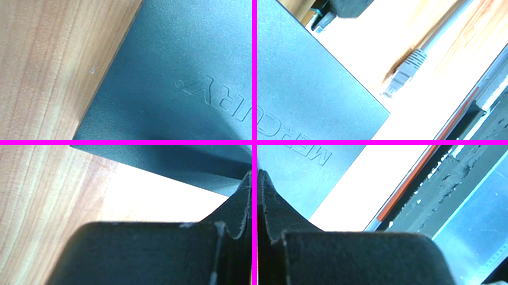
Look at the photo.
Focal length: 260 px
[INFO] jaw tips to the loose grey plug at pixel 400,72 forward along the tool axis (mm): 84
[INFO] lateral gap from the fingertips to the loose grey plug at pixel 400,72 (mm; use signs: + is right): 107
